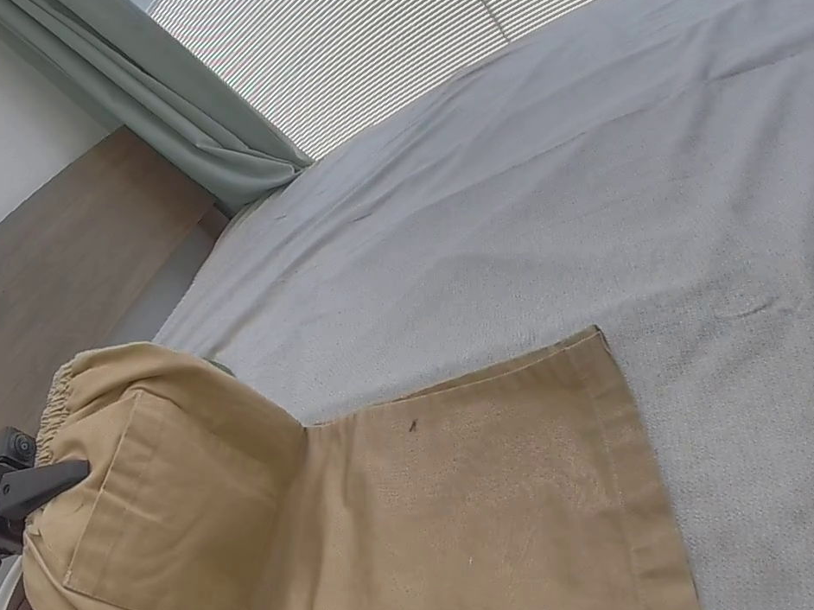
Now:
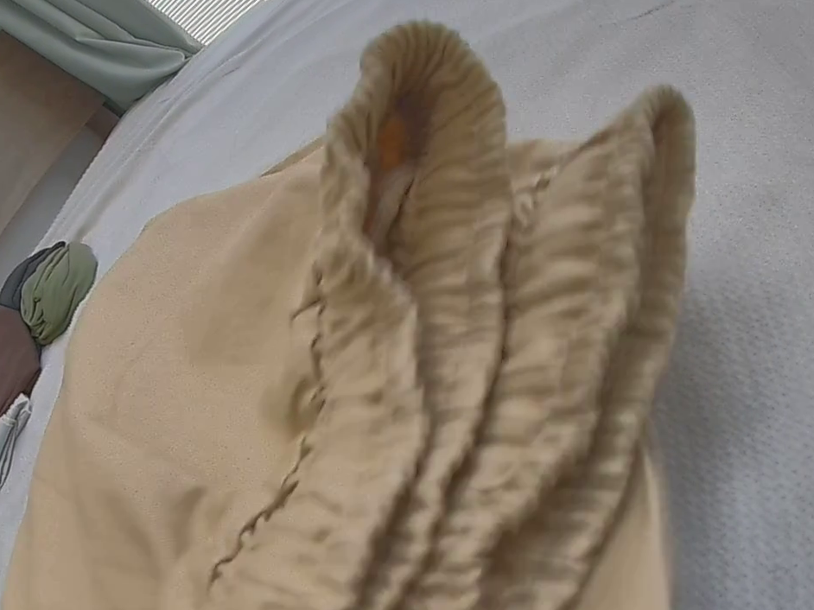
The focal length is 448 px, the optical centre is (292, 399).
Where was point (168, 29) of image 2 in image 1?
[278, 141]
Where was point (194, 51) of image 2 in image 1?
[304, 166]
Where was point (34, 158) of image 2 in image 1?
[151, 252]
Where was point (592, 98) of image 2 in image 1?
[705, 397]
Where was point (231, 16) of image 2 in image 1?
[338, 134]
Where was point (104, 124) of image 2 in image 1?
[213, 224]
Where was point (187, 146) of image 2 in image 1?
[333, 298]
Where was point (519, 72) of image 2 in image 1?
[654, 350]
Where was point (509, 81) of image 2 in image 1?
[646, 358]
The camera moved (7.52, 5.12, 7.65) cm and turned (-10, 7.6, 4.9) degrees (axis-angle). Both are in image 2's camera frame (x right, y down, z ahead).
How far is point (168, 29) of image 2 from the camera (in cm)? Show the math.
Same point in image 1: (278, 141)
Lens distortion: too large to triangulate
Depth by eye ≈ 95.7 cm
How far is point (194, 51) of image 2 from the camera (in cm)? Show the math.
Same point in image 1: (304, 166)
Lens distortion: too large to triangulate
Depth by eye ≈ 101.7 cm
